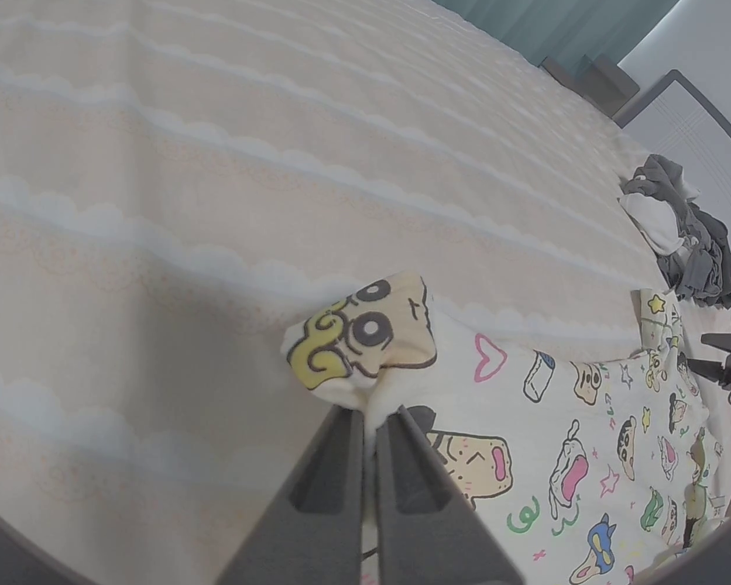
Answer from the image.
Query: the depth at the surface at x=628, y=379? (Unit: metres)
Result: It's 0.224 m away.
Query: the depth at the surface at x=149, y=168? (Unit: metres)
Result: It's 0.123 m away.
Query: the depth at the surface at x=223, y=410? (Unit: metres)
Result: It's 0.105 m away.
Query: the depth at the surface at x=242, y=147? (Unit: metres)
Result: It's 0.153 m away.
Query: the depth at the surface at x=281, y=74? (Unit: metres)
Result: It's 0.195 m away.
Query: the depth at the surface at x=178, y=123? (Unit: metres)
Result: It's 0.139 m away.
